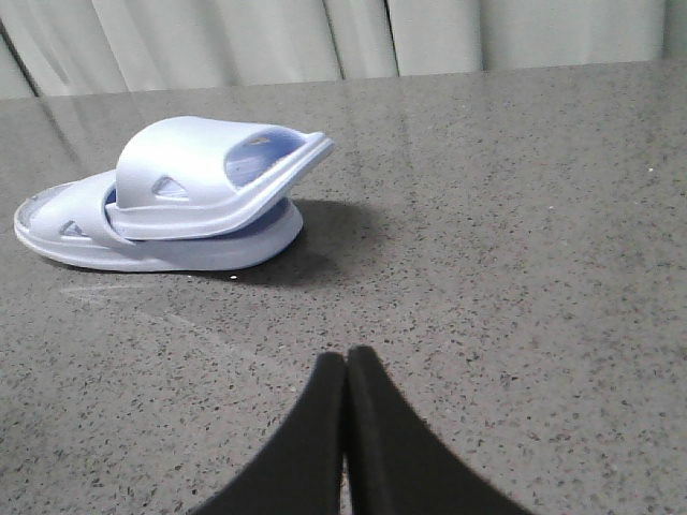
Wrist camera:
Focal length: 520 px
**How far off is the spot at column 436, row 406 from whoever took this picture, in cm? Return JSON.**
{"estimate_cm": 24.0}

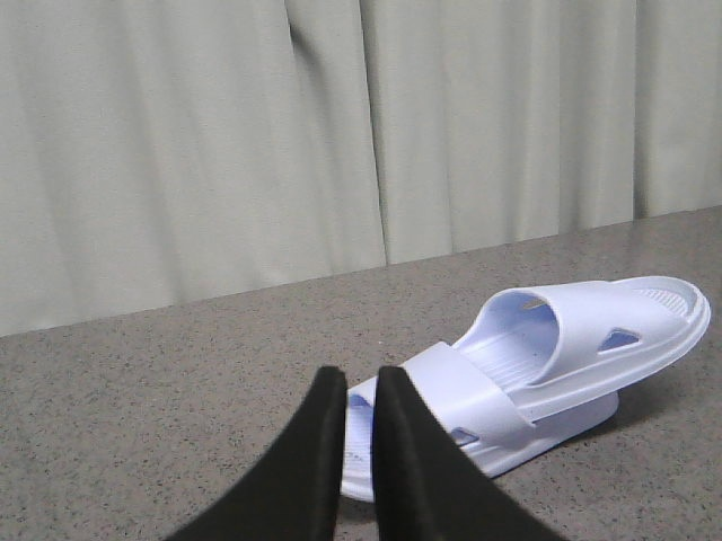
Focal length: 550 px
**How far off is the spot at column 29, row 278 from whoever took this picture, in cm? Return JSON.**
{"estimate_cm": 55.5}

